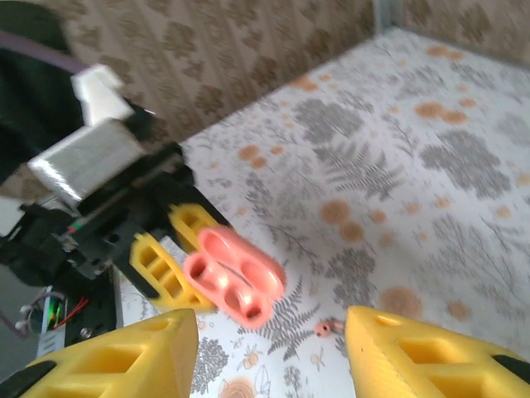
Estimate the camera's range to the salmon-pink charging case seen at <230, 271>. Roughly is fine.
Answer:
The salmon-pink charging case seen at <230, 271> sits about 19 centimetres away.
Tell me the sideways offset of the salmon-pink charging case seen at <230, 271> relative to the end effector. Roughly is fine.
Answer:
Approximately 2 centimetres to the left.
